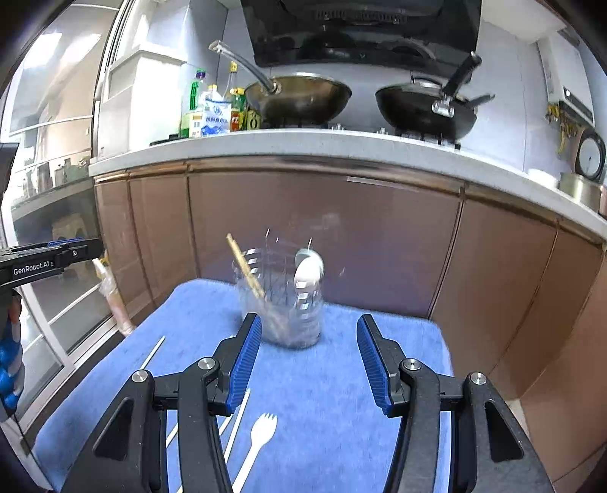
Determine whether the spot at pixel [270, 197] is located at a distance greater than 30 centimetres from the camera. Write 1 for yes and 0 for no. 1
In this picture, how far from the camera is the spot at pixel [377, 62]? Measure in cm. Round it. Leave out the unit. 64
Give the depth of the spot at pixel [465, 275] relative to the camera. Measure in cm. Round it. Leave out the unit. 40
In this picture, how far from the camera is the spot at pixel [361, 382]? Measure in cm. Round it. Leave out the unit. 31
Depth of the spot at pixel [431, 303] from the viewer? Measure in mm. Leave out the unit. 442
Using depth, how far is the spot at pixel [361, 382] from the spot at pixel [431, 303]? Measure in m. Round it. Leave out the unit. 0.24
